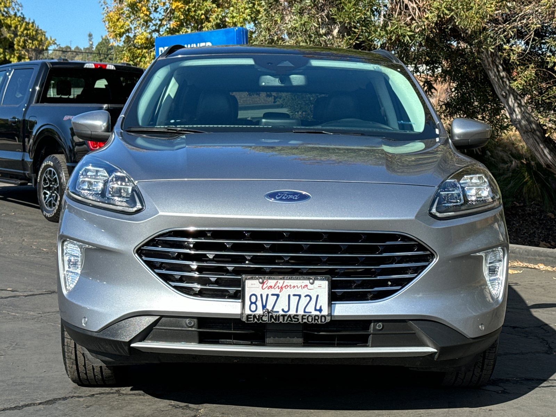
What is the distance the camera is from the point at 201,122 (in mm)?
4328

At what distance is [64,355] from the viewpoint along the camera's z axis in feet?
12.1

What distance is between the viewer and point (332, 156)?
3.63 meters

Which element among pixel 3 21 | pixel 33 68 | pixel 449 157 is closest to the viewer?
pixel 449 157

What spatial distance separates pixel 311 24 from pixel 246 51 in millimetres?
5053

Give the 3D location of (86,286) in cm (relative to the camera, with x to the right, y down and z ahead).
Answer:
(-82, 33, 325)

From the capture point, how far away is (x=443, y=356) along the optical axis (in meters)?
3.23

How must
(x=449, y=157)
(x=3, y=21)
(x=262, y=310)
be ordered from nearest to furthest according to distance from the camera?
(x=262, y=310) → (x=449, y=157) → (x=3, y=21)

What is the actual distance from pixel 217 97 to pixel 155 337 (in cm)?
181

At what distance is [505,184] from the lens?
12.2 meters

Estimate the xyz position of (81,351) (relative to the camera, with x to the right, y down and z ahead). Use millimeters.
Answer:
(-917, 666, 3561)

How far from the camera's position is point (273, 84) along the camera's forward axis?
467cm

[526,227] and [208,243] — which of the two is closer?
[208,243]

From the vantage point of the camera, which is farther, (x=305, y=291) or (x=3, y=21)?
(x=3, y=21)

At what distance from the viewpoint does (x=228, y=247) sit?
3.11 meters

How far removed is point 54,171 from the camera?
919 centimetres

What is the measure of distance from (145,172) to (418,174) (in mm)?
1222

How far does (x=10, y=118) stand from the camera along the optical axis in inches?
396

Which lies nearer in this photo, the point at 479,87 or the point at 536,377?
the point at 536,377

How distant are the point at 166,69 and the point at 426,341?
258 cm

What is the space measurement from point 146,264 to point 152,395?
887mm

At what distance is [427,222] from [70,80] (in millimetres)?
7714

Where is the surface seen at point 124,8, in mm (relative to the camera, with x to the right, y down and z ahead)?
(-4762, -6232, 23734)
